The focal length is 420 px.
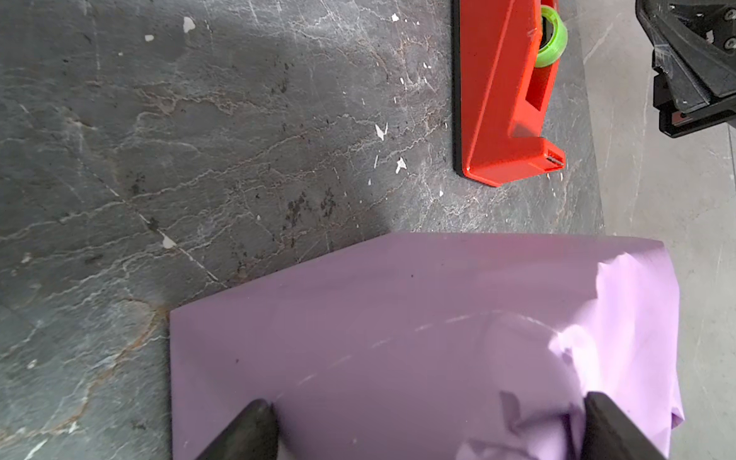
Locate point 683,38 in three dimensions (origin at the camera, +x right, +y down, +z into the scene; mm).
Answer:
(191, -108, 222)

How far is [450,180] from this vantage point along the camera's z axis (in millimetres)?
299

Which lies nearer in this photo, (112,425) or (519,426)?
(519,426)

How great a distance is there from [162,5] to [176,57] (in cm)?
1.8

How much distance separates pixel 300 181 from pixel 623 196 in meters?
0.641

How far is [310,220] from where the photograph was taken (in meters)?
0.207

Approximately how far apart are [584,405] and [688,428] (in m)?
0.800

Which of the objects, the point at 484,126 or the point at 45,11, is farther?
the point at 484,126

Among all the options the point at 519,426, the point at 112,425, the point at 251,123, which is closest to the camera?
the point at 519,426

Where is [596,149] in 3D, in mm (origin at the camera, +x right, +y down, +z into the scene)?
(390, -130, 663)

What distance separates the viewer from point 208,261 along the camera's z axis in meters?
0.172

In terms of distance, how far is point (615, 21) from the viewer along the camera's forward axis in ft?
1.995

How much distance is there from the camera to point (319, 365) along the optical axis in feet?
0.321

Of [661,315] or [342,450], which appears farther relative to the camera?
[661,315]

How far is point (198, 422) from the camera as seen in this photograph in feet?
0.476

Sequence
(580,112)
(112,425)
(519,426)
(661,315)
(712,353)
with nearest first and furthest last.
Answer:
(519,426) → (661,315) → (112,425) → (580,112) → (712,353)

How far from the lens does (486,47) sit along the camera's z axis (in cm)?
29.0

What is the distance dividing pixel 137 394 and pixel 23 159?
76mm

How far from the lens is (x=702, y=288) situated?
1.980ft

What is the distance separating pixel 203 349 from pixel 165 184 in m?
0.058

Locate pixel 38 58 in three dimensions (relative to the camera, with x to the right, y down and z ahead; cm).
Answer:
(-9.7, -4.9, 13.6)

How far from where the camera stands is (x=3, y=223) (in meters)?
0.132
